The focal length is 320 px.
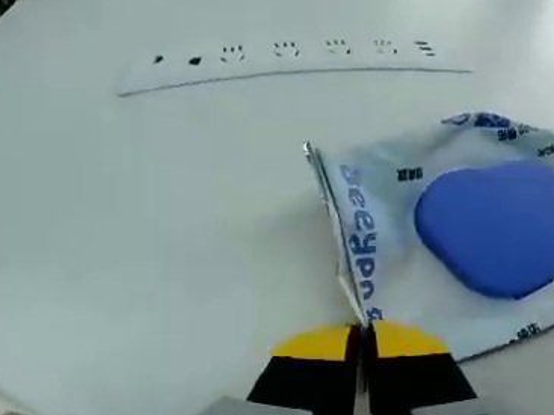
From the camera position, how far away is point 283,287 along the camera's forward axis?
0.133m

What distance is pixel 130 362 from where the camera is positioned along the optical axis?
0.380 ft

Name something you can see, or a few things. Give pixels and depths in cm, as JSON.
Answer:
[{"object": "plastic packet", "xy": [465, 230], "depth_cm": 12.7}, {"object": "white table", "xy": [97, 218], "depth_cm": 15.2}]

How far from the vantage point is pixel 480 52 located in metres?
0.243

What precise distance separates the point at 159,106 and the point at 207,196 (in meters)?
0.082

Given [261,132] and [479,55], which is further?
[479,55]

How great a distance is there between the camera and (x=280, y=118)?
185 millimetres

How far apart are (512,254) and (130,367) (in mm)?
180

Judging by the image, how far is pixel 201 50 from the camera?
227mm

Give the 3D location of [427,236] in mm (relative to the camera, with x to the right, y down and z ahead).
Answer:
(66, 13, 129)

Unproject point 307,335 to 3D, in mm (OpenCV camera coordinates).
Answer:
(8, 44, 104)

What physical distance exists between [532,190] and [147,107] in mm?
240

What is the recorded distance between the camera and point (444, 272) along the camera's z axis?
123 millimetres

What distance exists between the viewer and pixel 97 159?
6.77 inches

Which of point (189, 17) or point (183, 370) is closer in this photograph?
point (183, 370)

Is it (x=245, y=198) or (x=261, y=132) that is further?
(x=261, y=132)

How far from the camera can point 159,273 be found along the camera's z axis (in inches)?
5.39

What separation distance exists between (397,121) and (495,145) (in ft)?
0.210
